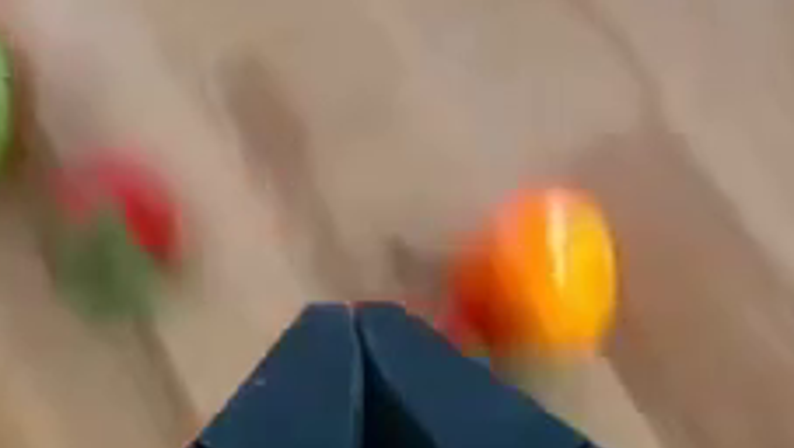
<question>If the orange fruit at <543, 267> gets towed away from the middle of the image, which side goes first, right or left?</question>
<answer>Right</answer>
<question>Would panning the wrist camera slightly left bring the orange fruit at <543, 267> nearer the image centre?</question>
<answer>No</answer>
